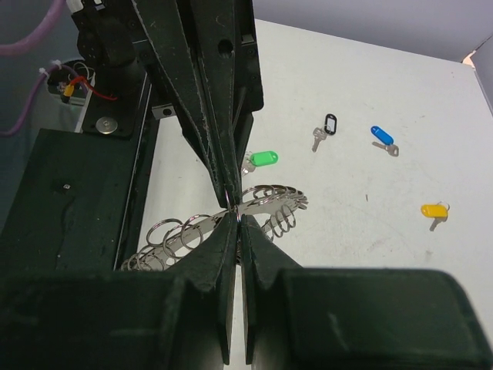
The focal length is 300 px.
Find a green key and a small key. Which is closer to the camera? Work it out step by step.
Green key: pixel (264, 158), depth ~ 48.1 cm
Small key: pixel (320, 135), depth ~ 53.3 cm
Comparison: 48.1 < 53.3
Answer: green key
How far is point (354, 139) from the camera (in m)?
0.547
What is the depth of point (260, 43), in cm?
60.5
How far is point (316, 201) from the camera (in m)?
0.474
